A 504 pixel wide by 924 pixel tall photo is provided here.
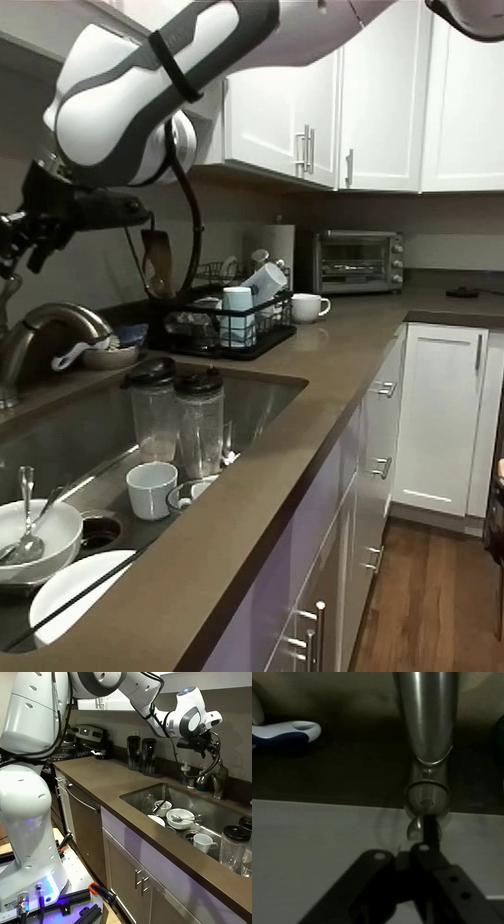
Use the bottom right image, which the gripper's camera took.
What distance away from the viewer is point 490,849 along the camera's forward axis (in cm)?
38.0

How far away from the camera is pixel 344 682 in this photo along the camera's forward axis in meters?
0.38

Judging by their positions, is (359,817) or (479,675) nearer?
(479,675)

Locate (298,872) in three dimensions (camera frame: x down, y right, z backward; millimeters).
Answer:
(98, -101, -401)

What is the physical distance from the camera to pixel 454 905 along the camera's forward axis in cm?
8.0

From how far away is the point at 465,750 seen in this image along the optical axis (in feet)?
1.43

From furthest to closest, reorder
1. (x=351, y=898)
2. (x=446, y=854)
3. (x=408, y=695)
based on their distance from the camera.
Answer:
(x=446, y=854), (x=408, y=695), (x=351, y=898)

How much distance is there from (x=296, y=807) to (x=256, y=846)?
7.2cm

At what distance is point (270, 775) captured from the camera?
463mm

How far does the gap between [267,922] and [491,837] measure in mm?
307

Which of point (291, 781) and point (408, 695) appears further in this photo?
point (291, 781)

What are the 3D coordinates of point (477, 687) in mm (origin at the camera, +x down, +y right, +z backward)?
(-138, 123, -350)

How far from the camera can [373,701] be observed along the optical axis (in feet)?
1.30

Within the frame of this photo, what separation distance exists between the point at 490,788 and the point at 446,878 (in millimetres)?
351

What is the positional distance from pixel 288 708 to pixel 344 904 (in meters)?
0.39

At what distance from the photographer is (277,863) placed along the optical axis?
1.348 feet

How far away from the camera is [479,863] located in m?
0.37

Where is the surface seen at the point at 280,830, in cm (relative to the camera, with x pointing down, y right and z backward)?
(4.6, -13.2, -43.2)

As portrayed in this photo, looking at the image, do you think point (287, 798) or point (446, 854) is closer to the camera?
point (446, 854)

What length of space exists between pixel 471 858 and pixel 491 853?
28 mm

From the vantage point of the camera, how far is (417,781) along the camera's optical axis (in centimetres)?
29.8

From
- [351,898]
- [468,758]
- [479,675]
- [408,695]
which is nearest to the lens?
[351,898]

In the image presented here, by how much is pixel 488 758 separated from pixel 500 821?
9.9 centimetres
